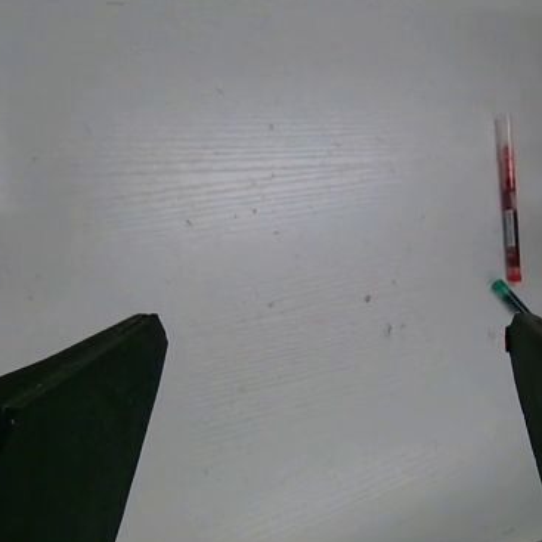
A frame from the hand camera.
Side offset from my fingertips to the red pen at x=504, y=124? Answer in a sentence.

The sideways correction needed to align the end effector with the red pen at x=504, y=124 is 0.130 metres to the right.

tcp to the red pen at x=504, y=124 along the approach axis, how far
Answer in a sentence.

The along-axis distance from the fingertips to the red pen at x=504, y=124 works out to 0.315 metres.

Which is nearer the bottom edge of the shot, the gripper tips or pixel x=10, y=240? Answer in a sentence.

The gripper tips are closer to the bottom edge than pixel x=10, y=240.

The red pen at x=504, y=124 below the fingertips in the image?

No.

